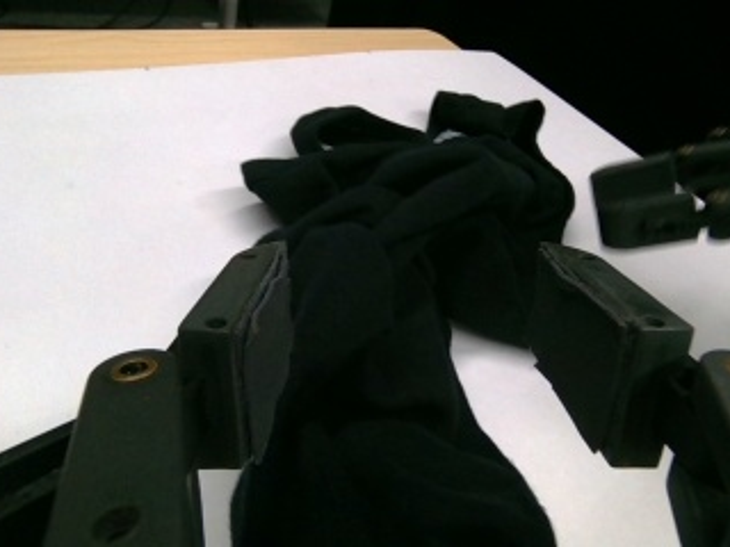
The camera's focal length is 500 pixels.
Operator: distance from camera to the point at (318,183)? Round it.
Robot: ~26 centimeters
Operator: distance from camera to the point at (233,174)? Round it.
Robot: ~30 centimeters
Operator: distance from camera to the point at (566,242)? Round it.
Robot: ~34 centimeters
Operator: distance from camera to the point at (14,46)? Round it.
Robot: ~36 centimeters
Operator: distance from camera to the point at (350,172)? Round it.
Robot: ~27 centimeters
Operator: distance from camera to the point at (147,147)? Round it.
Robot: ~29 centimeters
